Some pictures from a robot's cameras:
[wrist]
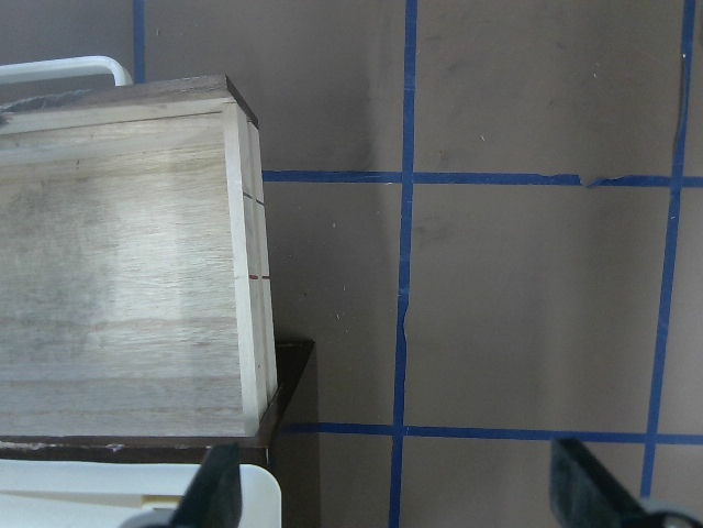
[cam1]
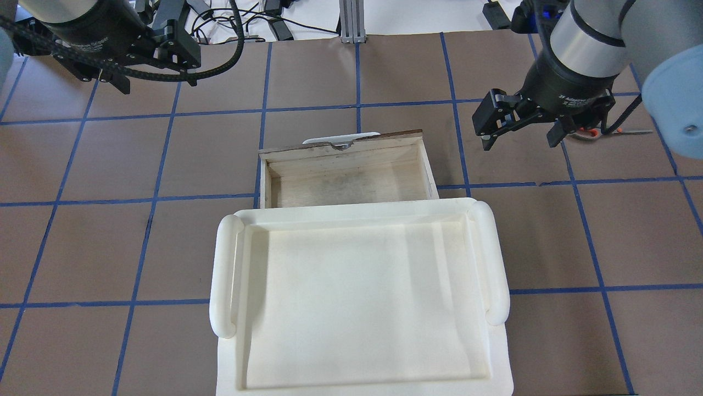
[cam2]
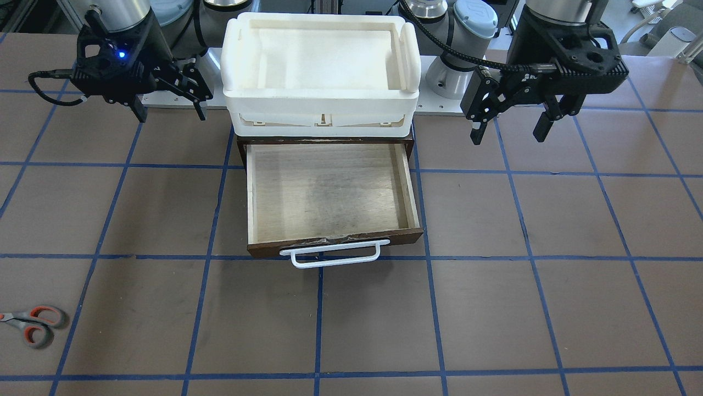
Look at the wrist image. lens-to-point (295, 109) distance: 45.7 cm
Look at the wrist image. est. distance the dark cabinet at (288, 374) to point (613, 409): 31.1 cm
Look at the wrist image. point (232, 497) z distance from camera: 13.6 cm
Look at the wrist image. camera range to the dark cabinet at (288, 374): 39.1 cm
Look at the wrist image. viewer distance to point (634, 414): 47.7 cm
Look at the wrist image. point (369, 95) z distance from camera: 45.3 cm
